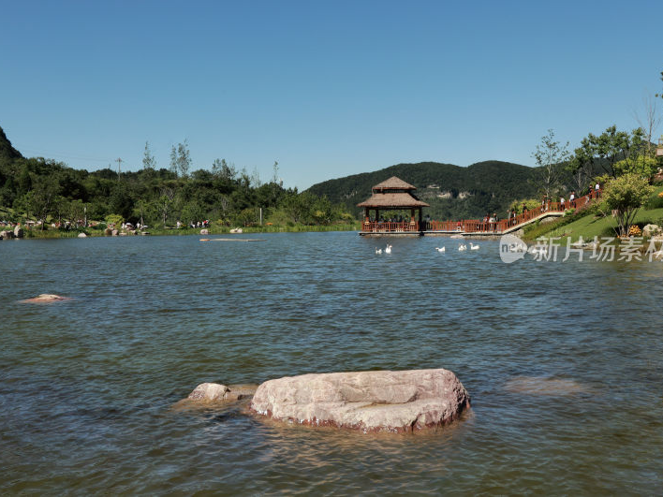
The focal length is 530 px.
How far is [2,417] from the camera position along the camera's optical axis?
23.4 feet

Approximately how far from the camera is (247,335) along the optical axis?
39.0 feet

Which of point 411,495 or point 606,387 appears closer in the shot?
point 411,495

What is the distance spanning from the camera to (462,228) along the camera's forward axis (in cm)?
6535

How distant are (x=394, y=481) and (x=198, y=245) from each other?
2028 inches

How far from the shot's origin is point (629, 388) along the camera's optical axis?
7.70 m

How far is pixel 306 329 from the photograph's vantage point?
12.5 metres

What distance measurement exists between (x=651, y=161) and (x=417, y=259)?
36821 mm

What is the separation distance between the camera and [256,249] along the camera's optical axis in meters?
46.9

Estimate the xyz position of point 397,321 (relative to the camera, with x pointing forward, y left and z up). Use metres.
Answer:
(13.28, -1.65, -1.83)

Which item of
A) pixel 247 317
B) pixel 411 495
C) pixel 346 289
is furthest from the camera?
pixel 346 289

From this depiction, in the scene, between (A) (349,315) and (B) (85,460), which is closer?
(B) (85,460)

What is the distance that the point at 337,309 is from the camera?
15375 mm

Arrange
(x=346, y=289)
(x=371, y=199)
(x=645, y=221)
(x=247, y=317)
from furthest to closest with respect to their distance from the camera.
(x=371, y=199)
(x=645, y=221)
(x=346, y=289)
(x=247, y=317)

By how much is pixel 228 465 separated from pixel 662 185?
4379 centimetres

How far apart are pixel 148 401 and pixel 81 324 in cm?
675

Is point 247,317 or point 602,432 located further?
point 247,317

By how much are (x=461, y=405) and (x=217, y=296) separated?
12766 mm

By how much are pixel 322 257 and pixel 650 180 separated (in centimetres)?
2845

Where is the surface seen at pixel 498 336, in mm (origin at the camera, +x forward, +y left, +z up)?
(11290, -3556, -1874)

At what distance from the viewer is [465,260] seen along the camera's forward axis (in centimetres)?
3188

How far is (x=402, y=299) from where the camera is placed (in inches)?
675

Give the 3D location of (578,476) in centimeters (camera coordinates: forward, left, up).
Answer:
(520, -242, -224)
